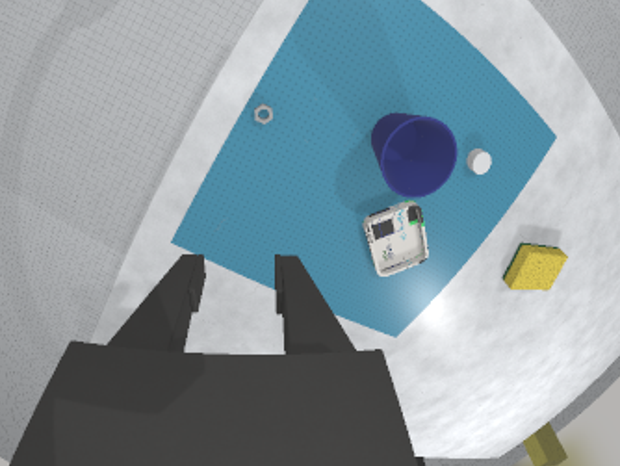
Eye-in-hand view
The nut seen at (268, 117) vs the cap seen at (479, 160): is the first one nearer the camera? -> yes
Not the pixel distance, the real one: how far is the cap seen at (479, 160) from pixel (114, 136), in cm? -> roughly 102.1 centimeters
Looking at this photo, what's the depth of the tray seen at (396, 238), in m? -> roughly 0.492 meters
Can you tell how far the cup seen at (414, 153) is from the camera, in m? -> roughly 0.422 meters
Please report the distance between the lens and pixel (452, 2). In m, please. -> roughly 0.343 meters
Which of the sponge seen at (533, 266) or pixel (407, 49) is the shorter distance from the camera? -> pixel (407, 49)
